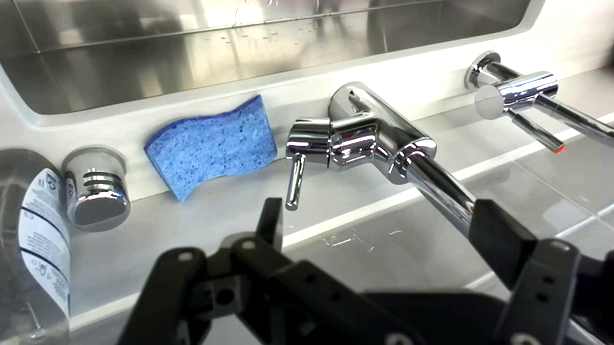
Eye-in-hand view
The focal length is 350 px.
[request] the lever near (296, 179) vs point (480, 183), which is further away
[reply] Point (480, 183).
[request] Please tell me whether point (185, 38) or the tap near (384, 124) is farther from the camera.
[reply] Point (185, 38).
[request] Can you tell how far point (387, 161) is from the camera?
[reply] About 312 millimetres.
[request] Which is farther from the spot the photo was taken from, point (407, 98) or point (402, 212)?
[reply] Point (407, 98).
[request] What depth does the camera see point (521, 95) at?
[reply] About 388 millimetres.
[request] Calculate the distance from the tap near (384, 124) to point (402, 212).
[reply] About 91 millimetres.
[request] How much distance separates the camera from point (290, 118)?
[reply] About 359 millimetres.
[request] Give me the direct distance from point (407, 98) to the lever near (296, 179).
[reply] About 212 millimetres.
